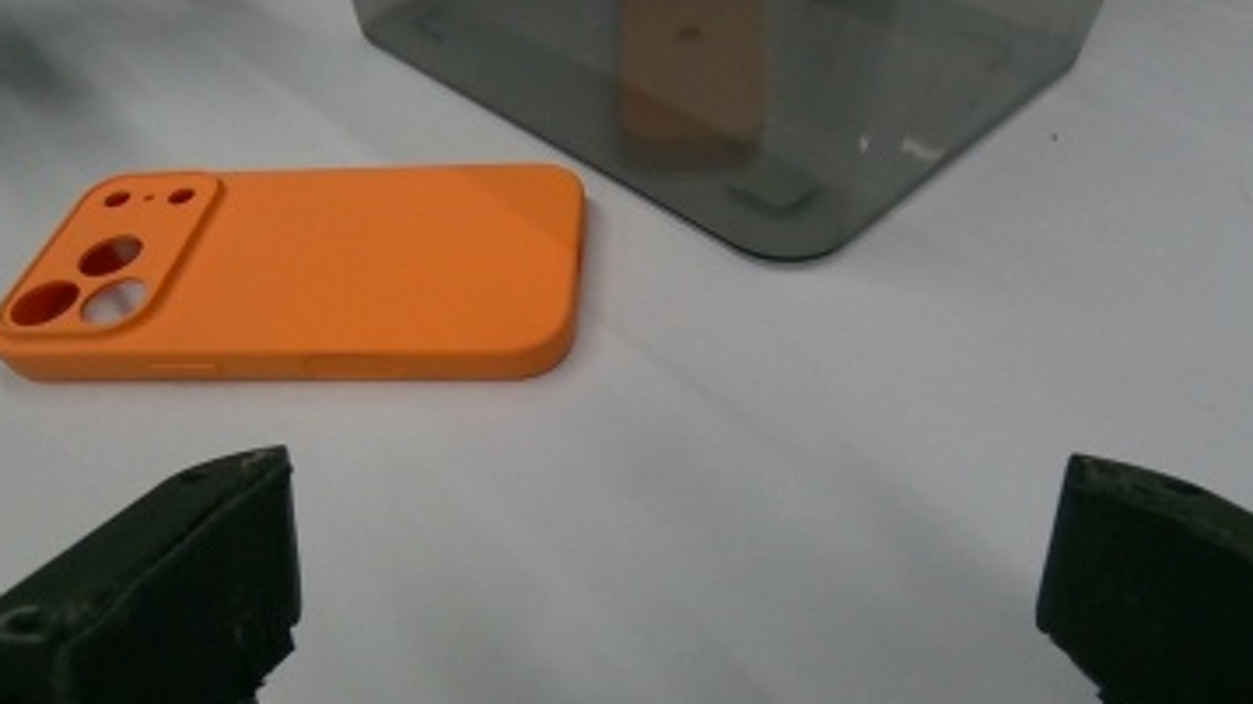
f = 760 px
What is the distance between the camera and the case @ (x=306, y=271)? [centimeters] 19.8 cm
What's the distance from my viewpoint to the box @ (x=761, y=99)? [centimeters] 25.1 cm
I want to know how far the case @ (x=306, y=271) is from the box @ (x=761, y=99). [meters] 0.156 m
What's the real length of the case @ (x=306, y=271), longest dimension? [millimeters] 149 mm
